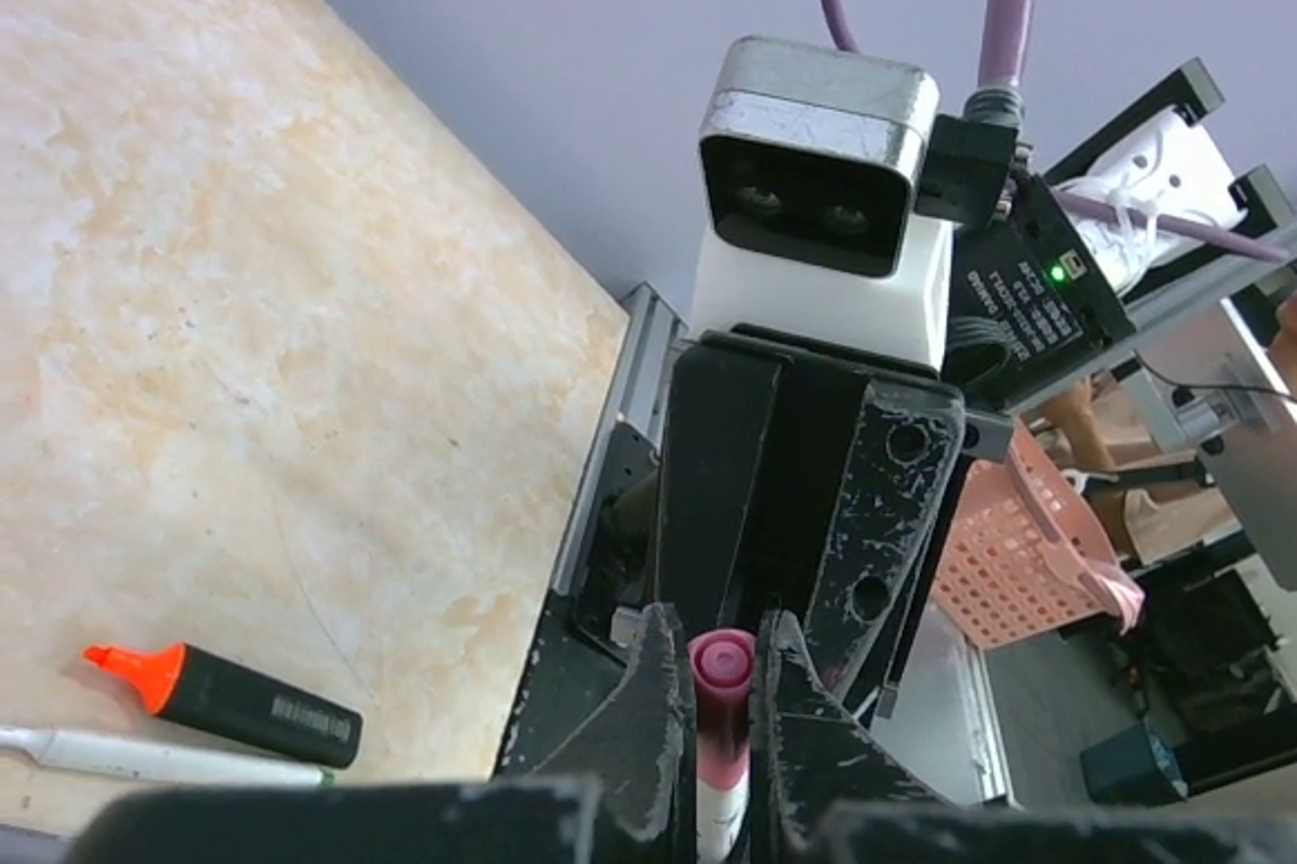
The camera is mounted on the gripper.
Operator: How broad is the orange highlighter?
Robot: 2.6 cm
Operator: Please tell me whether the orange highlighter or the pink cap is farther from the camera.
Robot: the orange highlighter
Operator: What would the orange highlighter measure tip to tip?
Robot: 9.7 cm
